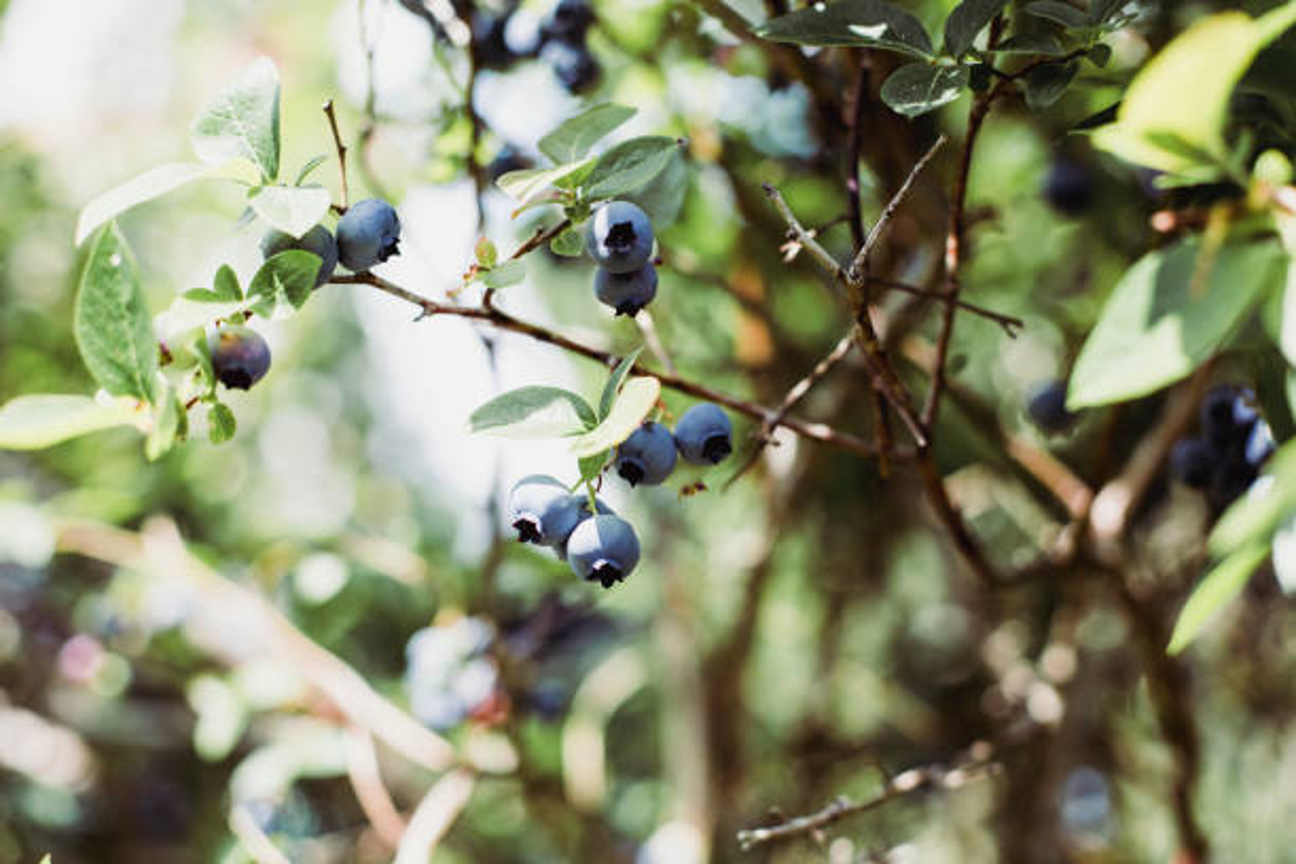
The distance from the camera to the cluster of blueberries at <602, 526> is 278mm.
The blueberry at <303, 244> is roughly 14mm across.
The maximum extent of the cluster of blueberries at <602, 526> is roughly 44mm.
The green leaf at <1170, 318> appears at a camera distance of 223mm.
